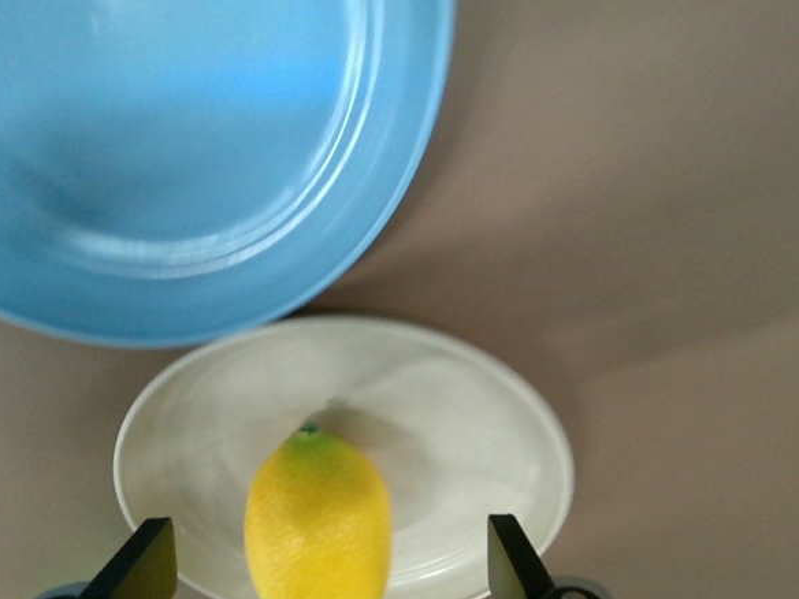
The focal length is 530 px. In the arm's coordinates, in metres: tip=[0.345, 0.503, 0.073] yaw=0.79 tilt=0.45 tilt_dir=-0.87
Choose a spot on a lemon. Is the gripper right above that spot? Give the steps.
Lemon: pixel (318, 531)
Going straight down, the gripper lands at: (346, 399)
Offset right in the picture ≈ -0.008 m
Offset up in the picture ≈ -0.025 m
Picture right, in the arm's axes = (cos(yaw), sin(yaw)) = (cos(0.79), sin(0.79)) = (0.704, 0.710)
Picture up, in the arm's axes = (-sin(yaw), cos(yaw)) = (-0.710, 0.704)
Move = offset right × picture right + offset up × picture up = -0.008 × (0.704, 0.710) + (-0.025) × (-0.710, 0.704) = (0.012, -0.023) m
New position = tip + move = (0.345, 0.503) + (0.012, -0.023) = (0.357, 0.480) m
Length of the move = √(0.012² + (-0.023)²) = 0.026 m
Lined up (within 0.02 m)? 0.026 ≥ 0.02, so no
